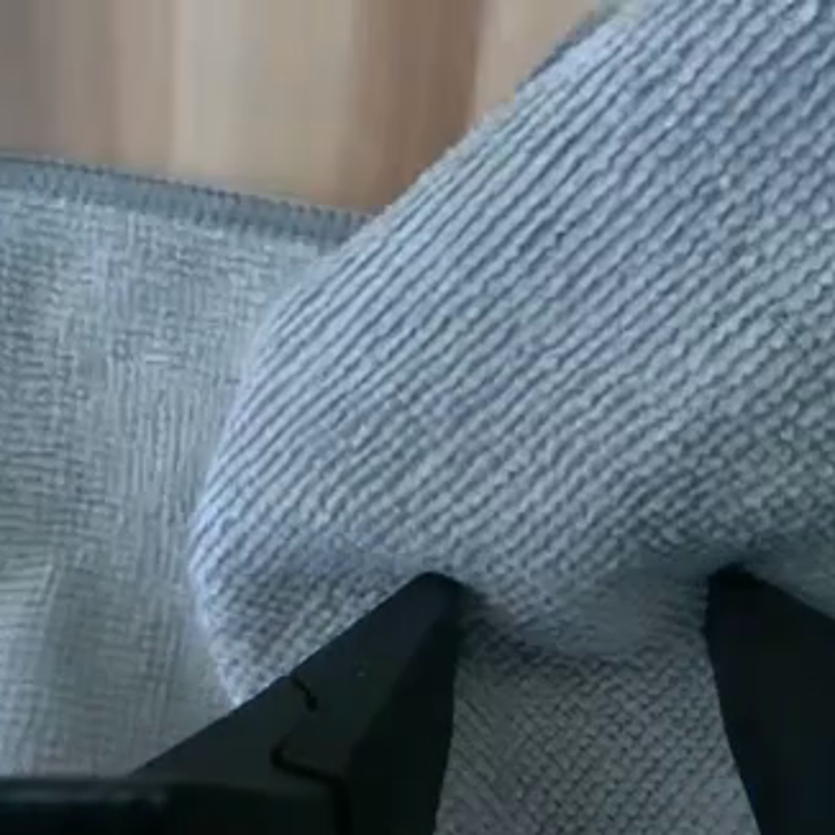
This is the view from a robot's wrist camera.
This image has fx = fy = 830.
The horizontal offset in the image from the tool tip to the grey towel @ (723,385) is 13 mm right.
In camera coordinates, the grey towel @ (723,385) has a depth of 93 mm.
